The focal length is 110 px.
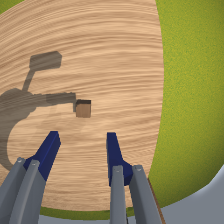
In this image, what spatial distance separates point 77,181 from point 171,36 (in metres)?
1.373

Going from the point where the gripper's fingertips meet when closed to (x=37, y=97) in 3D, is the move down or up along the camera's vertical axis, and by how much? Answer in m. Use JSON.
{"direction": "up", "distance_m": 0.069}

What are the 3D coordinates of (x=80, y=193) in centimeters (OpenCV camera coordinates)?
(-15.6, 42.1, 45.6)

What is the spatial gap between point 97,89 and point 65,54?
116 mm

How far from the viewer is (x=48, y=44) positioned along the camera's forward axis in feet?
0.676

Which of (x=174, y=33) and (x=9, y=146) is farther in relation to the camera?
(x=174, y=33)

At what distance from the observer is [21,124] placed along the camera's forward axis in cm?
27.5

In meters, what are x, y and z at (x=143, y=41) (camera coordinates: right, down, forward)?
(0.080, -0.174, 0.233)

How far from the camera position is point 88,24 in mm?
202

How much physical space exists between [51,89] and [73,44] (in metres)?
0.122

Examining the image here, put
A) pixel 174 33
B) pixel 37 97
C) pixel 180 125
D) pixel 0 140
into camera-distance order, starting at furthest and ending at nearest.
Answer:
pixel 180 125 > pixel 174 33 > pixel 0 140 > pixel 37 97

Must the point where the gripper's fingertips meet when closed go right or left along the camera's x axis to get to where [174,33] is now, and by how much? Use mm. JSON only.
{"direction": "right", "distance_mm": 687}

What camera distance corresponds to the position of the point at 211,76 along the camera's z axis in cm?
106.7

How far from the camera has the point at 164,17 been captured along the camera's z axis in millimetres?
761

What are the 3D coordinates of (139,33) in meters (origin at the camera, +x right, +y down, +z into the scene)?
(0.071, -0.190, 0.225)

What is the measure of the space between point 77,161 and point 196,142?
197.0cm

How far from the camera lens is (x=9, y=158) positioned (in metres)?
0.324

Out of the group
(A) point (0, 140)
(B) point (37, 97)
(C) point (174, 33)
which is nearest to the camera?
(B) point (37, 97)

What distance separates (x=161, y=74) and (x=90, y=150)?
0.304 meters

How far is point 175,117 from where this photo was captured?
122.2 centimetres

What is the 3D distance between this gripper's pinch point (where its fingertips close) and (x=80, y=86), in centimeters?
17.7

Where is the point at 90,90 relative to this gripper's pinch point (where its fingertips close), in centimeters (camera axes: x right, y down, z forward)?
(-2.0, -8.1, 15.3)

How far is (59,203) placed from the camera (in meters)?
0.510

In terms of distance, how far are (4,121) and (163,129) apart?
141.1 centimetres

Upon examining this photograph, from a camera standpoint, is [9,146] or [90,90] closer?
[90,90]

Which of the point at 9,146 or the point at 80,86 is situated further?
the point at 9,146

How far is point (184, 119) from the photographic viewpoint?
4.110 ft
